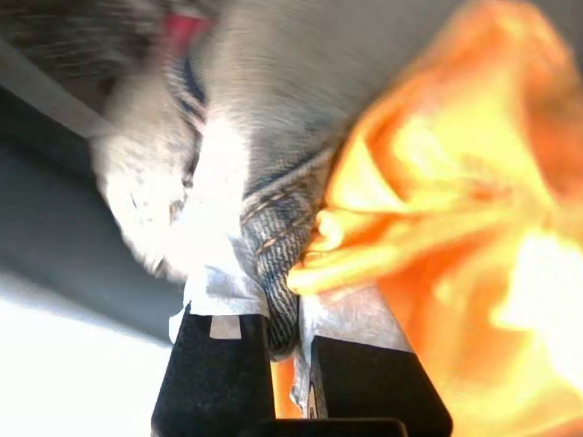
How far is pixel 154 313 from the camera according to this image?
0.925 ft

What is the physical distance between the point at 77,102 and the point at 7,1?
0.215 feet

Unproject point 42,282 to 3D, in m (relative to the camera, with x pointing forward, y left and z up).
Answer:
(0.248, 0.137, -0.035)

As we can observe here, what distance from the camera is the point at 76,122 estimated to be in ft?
0.888

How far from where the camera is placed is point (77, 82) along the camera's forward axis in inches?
11.01

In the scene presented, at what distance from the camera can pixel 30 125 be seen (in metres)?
0.250

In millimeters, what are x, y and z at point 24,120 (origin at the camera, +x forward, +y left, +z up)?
(247, 148, 54)

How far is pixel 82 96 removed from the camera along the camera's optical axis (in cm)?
27.9

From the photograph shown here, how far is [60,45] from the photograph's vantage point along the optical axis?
0.277 meters

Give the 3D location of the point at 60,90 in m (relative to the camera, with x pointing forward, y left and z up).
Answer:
(0.267, 0.137, 0.076)

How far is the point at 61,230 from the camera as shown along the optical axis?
0.255 metres

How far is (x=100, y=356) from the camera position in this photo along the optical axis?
304 mm

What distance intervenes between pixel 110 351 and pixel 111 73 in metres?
0.185

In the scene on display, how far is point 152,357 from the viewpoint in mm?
312
